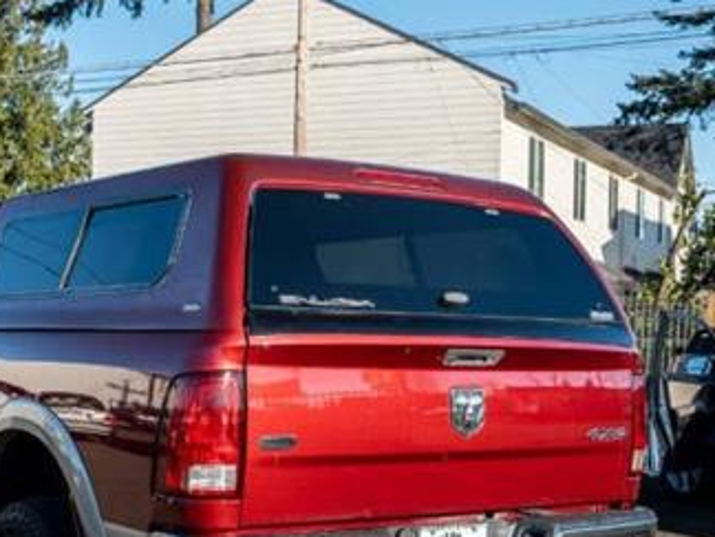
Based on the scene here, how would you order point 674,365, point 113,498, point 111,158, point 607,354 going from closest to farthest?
point 113,498 → point 607,354 → point 674,365 → point 111,158

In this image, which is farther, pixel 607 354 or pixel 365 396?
pixel 607 354

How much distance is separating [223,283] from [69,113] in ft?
117

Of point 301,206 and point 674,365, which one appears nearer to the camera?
point 301,206

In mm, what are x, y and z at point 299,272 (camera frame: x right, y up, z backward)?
(-191, -15, -4142)

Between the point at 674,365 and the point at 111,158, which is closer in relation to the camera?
the point at 674,365

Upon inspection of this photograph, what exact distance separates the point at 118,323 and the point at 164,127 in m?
25.3

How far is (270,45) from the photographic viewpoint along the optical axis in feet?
90.9

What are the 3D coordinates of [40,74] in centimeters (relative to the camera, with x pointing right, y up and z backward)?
(-862, 531, -3421)

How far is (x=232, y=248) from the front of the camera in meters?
4.04

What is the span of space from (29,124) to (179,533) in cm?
3138

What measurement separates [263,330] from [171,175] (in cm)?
86

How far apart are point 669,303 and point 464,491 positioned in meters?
16.8

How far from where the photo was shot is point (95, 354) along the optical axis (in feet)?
13.9

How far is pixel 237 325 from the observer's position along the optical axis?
3.84 metres

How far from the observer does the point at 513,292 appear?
4.78 m

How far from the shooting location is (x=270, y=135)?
28116 mm

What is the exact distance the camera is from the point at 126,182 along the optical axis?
4696 mm

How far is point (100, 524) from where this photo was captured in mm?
4040

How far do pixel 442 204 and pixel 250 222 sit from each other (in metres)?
0.96

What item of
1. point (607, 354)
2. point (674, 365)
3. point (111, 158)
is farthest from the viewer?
point (111, 158)

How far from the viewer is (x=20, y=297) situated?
503 cm

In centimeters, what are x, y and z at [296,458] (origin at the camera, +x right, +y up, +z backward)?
(-19, -58, -388)
